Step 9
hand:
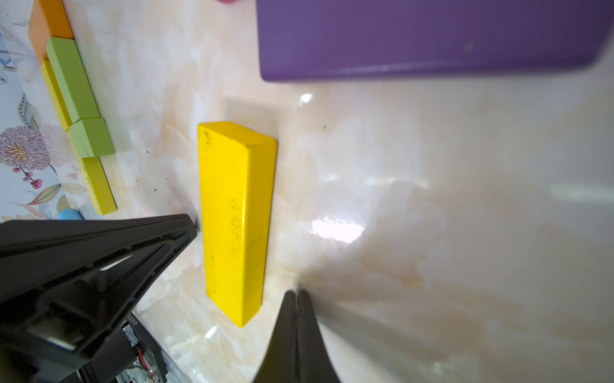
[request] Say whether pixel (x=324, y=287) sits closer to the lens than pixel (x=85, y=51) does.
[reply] yes
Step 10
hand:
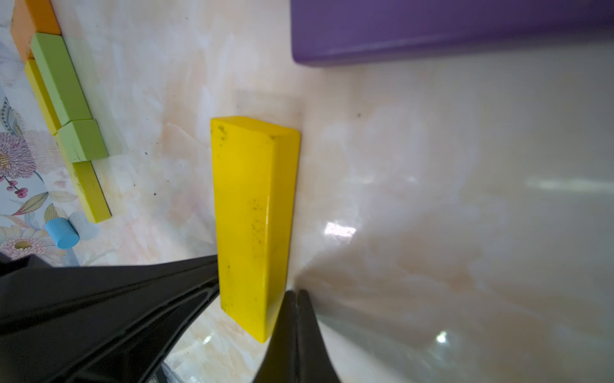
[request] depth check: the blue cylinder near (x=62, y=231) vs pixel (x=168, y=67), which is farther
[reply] The blue cylinder near (x=62, y=231) is more distant.
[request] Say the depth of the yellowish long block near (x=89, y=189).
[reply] It's roughly 21.7 cm from the lens.
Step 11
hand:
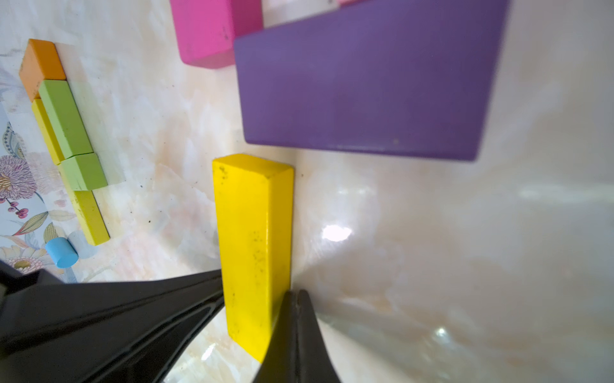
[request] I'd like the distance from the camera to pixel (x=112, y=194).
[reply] Roughly 20.3 cm from the viewpoint.
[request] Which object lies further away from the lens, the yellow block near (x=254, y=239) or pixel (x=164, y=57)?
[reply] pixel (x=164, y=57)
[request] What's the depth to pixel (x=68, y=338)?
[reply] That's 7.3 cm.
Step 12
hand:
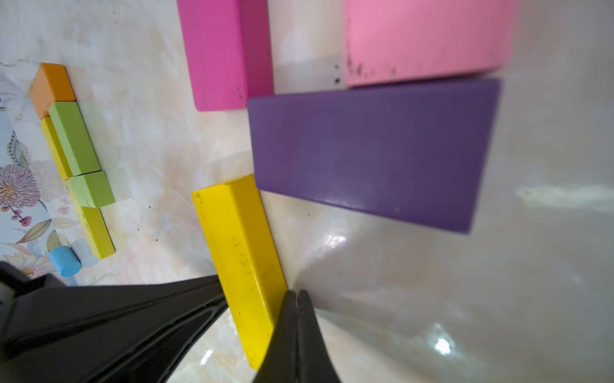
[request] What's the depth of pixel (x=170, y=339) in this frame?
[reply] Pixel (x=170, y=339) sits about 10.9 cm away.
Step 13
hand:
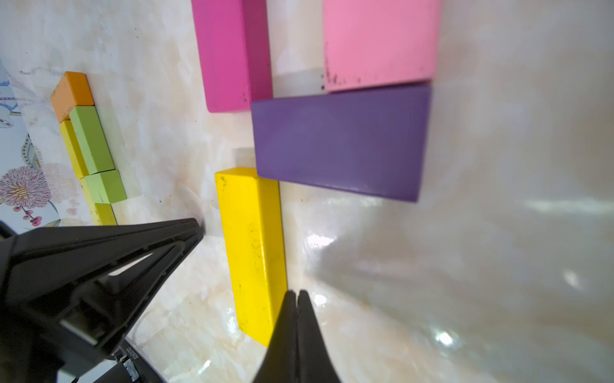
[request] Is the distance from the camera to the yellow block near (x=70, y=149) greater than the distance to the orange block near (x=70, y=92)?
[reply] yes
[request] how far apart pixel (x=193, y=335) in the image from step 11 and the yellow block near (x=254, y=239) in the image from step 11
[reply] The distance is about 7.2 cm.
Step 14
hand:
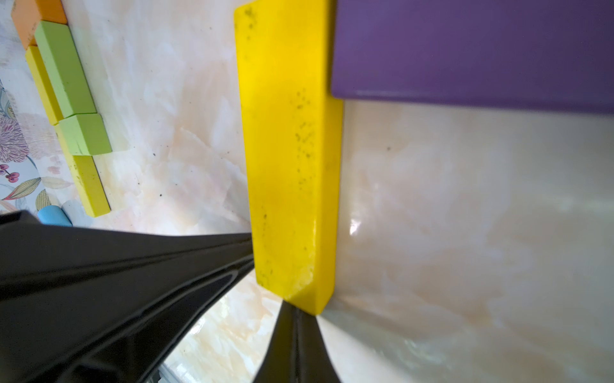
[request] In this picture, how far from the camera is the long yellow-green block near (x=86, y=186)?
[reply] The camera is 21.2 cm from the long yellow-green block near (x=86, y=186).
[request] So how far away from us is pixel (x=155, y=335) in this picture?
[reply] It's roughly 8.6 cm from the lens.
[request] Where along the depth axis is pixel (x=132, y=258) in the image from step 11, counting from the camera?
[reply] That's 21.8 cm.
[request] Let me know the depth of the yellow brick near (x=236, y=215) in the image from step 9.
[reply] The yellow brick near (x=236, y=215) in the image from step 9 sits about 8.0 cm away.
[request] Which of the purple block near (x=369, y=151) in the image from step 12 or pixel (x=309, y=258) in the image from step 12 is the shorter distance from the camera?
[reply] Looks like the purple block near (x=369, y=151) in the image from step 12.
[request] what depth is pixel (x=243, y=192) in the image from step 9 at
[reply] Approximately 7.5 cm.
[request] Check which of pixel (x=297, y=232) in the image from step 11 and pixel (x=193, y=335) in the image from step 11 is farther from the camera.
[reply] Pixel (x=193, y=335) in the image from step 11, I'd say.
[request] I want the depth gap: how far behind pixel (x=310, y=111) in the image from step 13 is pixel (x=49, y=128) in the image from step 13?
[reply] Roughly 26.2 cm farther from the camera.
